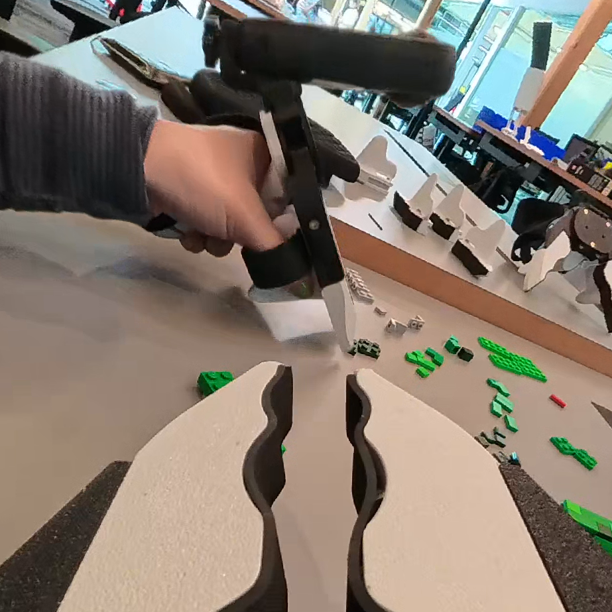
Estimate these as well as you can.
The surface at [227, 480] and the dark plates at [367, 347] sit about 29.5 centimeters from each other.
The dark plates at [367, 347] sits 37.6 centimeters from the camera.
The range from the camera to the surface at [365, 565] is 6.9 centimeters.
